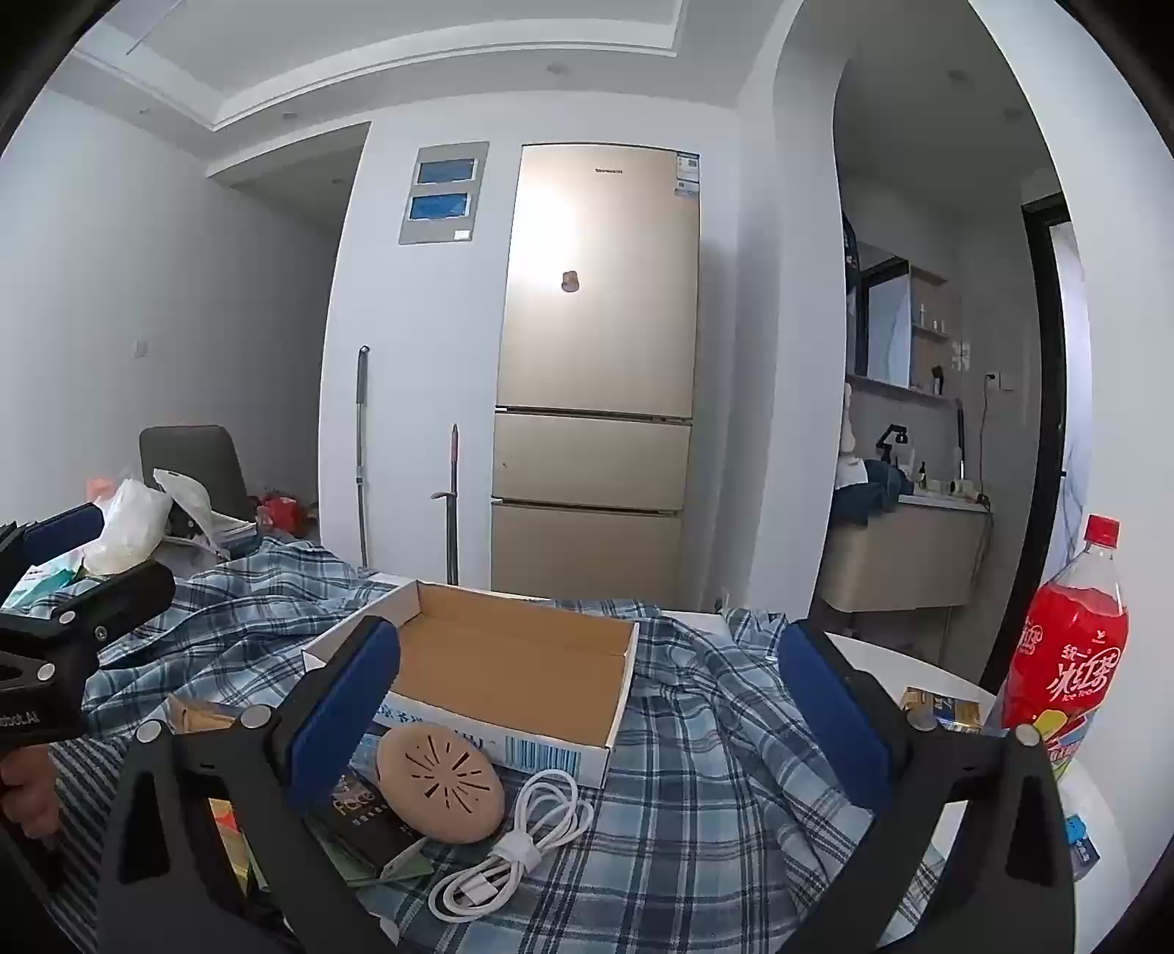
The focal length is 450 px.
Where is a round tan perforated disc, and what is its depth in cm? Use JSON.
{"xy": [438, 780], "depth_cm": 19.8}
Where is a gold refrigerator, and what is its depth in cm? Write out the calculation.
Position in the image: (593, 428)
Edge pixels: (500, 365), (692, 379)
Span in the image = √((692 - 500)² + (379 - 365)²) = 193 px
Real span ≈ 51.0 cm
Depth = focal length × real span / span in the image = 450 × 51.0 / 193 = 118.9 cm
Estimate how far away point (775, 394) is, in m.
1.211
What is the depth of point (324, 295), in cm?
310.3
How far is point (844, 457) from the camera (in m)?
1.261
